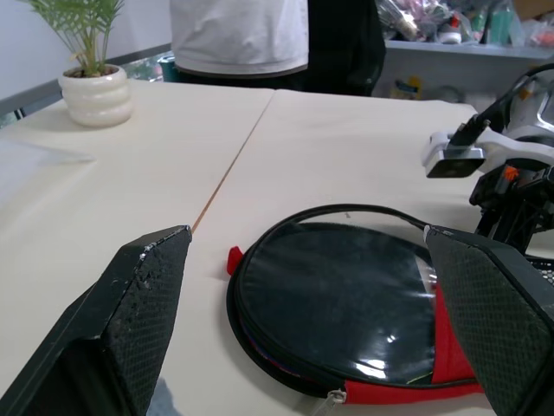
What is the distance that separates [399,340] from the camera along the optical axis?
0.775 feet

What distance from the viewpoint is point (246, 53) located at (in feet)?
2.896

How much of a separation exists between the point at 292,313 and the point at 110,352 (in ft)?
0.684

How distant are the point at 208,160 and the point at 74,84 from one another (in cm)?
24.6

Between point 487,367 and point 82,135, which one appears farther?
point 82,135

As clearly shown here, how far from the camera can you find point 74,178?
1.389ft

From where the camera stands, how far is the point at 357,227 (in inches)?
13.13

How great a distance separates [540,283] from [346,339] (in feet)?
0.615

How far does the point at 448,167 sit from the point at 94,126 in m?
0.521

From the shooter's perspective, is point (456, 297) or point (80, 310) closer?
point (80, 310)

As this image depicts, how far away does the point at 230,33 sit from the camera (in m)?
0.865

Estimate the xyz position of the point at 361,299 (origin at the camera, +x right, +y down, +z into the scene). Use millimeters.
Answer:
(66, 69, 266)

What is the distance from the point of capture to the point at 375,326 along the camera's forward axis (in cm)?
24.6

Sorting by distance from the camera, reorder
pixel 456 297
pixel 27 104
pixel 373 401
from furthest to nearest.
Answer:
pixel 27 104 > pixel 373 401 > pixel 456 297

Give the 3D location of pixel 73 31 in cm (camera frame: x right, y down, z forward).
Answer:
(-29.8, -26.2, 49.5)

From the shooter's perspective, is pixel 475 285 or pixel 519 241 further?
pixel 519 241

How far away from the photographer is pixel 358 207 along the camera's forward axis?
0.360 metres

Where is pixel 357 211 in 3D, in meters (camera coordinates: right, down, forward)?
(0.085, 0.001, 0.361)

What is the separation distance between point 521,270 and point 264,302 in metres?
0.212

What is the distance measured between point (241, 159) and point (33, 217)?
24.9cm

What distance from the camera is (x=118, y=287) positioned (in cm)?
6.6

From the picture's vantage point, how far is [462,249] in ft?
0.273

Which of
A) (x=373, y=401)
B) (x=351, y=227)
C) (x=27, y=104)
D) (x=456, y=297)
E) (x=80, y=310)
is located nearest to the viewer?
(x=80, y=310)
